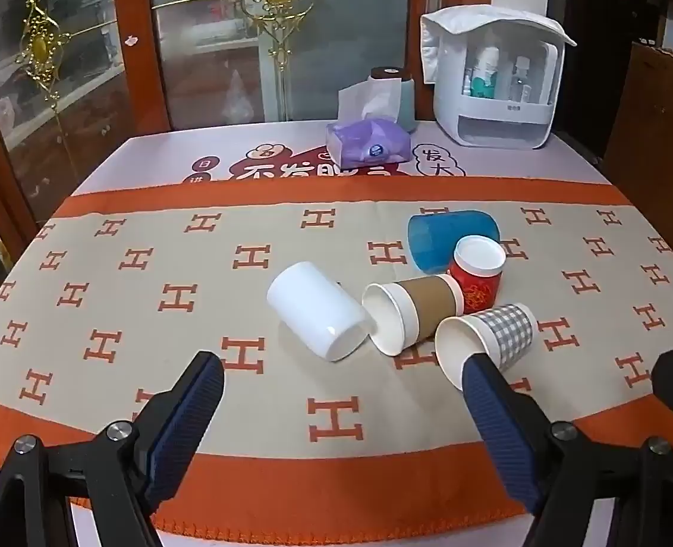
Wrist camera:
Looking at this photo, what's the depth of the purple tissue pack, in metres? 0.610 m
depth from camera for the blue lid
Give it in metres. Not in view
What's the distance to the orange-bordered cloth at pixel column 128, row 298 from the camera position, in metres? 0.409 m
Point column 264, row 59 or point column 572, row 382, farther from camera? Point column 264, row 59
From this vantage point, how far off is the red cup, in metres? 0.337 m
Which has the larger depth value, point column 563, row 143 or the brown-sleeved paper cup? Point column 563, row 143
